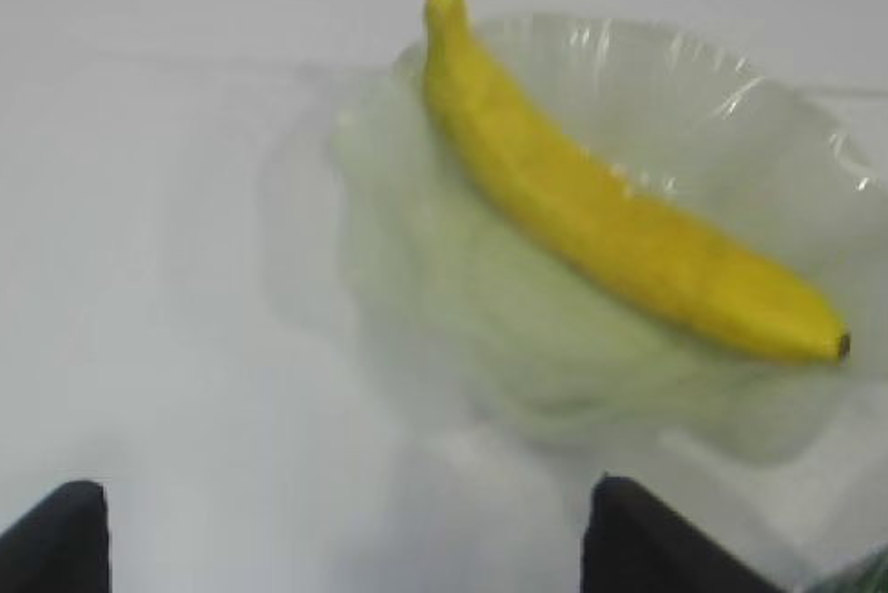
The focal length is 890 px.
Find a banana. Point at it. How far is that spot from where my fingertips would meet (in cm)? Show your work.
Where the fingertips would meet: pixel (347, 542), depth ≈ 12.0 cm
Banana: pixel (638, 245), depth ≈ 35.1 cm
Forward = object depth - fingertip depth = 35.1 - 12.0 = 23.1 cm
Right of the fingertips ≈ 11.9 cm
Down from the fingertips ≈ -5.6 cm
Total distance = sqrt(forward^2 + right^2 + down^2) = sqrt(23.1^2 + 11.9^2 + (-5.6)^2) = 26.6 cm
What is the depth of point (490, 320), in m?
0.358
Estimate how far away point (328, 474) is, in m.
0.319
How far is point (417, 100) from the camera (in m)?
0.401
